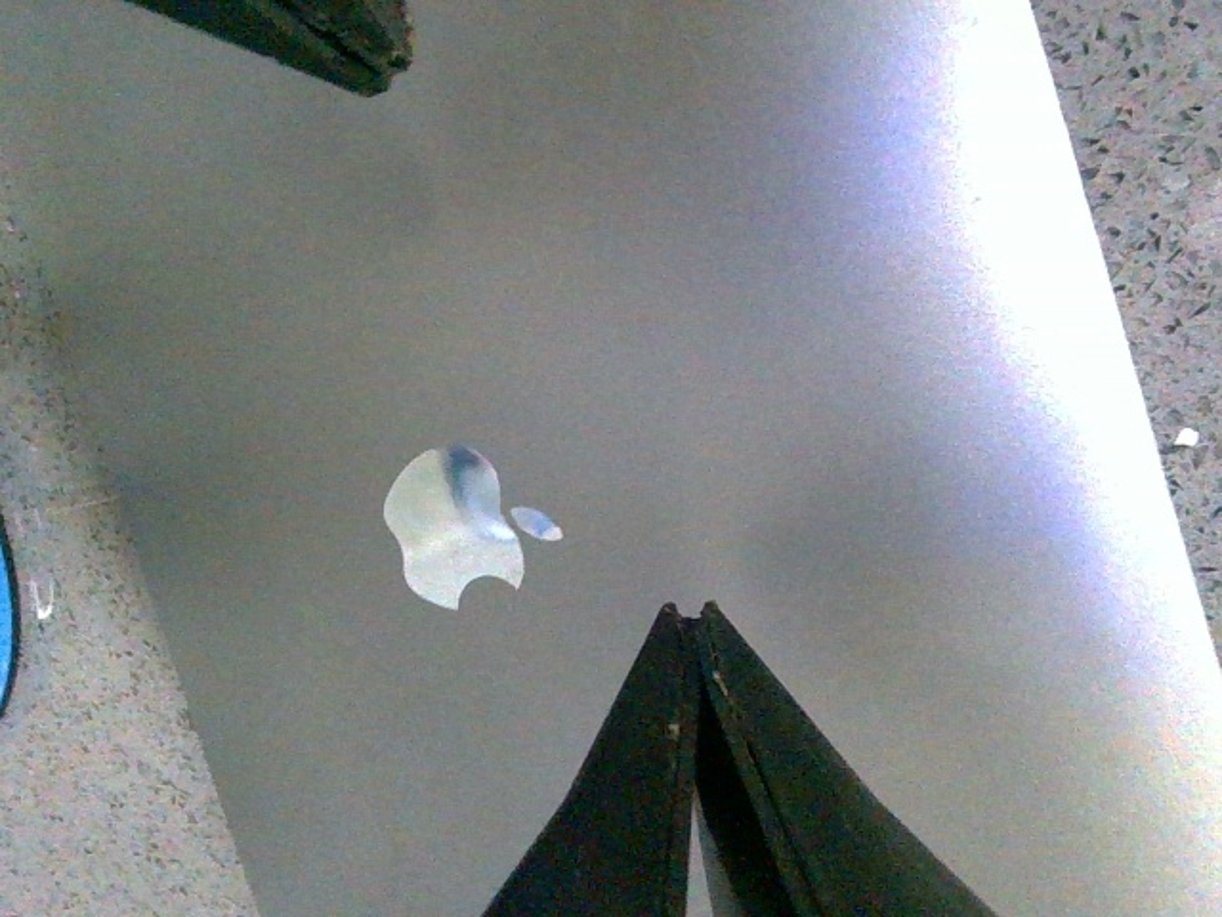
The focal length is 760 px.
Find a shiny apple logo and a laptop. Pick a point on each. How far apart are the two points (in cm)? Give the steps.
Shiny apple logo: pixel (443, 516), depth ≈ 16.2 cm
Laptop: pixel (745, 276), depth ≈ 12.6 cm
Difference in the image plane ≈ 7.1 cm
Depth difference = 16.2 - 12.6 = 3.6 cm
Distance = √(difference in the image plane² + depth difference²) = √(7.1² + 3.6²) = 8.0 cm
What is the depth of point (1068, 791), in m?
0.121
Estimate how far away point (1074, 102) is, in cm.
11.2
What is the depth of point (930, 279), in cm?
11.7
